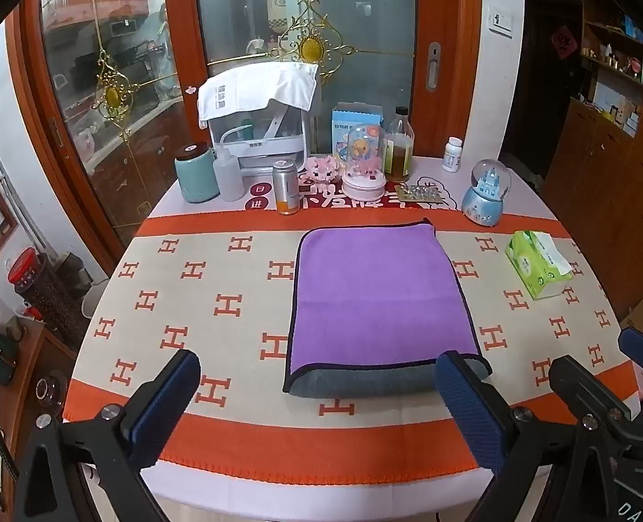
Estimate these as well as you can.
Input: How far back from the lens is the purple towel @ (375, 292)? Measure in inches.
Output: Its depth is about 17.9 inches.
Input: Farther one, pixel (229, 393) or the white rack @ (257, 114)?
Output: The white rack @ (257, 114) sits farther back.
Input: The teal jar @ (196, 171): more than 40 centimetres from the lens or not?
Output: Yes
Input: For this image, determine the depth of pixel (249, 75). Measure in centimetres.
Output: About 55.7 centimetres.
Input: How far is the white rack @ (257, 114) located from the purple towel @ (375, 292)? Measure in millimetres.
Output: Around 514 millimetres.
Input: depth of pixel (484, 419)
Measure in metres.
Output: Roughly 0.069 metres from the viewpoint.
